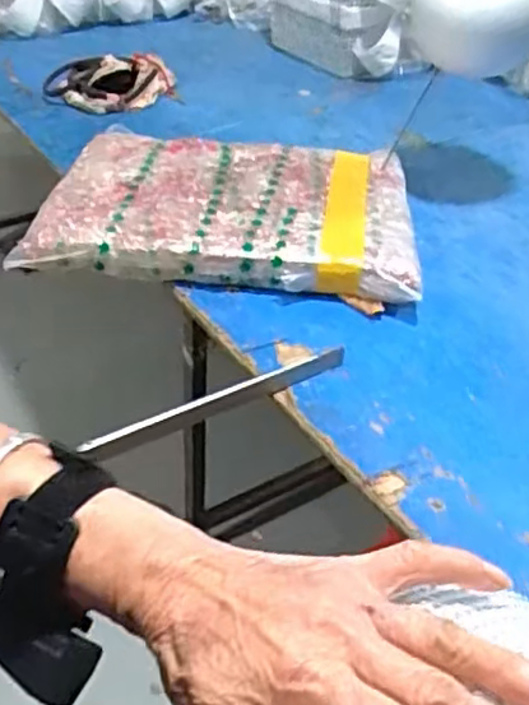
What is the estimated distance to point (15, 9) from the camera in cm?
184.1

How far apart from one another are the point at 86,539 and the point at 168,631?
0.172 ft

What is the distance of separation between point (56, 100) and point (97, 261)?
0.676m

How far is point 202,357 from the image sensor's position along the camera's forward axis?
119.8 centimetres

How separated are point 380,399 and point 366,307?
0.171 meters

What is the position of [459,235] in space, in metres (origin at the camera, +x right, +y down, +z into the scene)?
(0.302, -0.184, 1.205)

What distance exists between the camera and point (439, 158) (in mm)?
1396

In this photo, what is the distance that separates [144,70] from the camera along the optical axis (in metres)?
1.537

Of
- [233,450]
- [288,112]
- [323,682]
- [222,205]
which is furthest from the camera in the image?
[288,112]

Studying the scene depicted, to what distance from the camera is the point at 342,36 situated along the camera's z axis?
66.48 inches

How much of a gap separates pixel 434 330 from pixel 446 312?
50 mm

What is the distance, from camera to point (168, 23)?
2.033m

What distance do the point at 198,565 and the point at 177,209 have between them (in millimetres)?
819

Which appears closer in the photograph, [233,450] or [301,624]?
[301,624]

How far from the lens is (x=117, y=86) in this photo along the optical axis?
152.7 cm

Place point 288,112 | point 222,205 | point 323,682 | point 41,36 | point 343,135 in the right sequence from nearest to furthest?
point 323,682 → point 222,205 → point 343,135 → point 288,112 → point 41,36

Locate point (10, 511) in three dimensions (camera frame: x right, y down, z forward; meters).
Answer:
(-0.107, 0.067, 0.320)

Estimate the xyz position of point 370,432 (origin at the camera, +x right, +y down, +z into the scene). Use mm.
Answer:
(112, 84, 832)

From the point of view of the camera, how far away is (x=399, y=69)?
1.674 m

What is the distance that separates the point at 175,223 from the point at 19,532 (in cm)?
75.3

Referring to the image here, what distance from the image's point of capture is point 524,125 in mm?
1510

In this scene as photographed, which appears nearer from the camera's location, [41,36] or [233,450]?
[233,450]

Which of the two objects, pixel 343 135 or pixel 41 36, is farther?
pixel 41 36
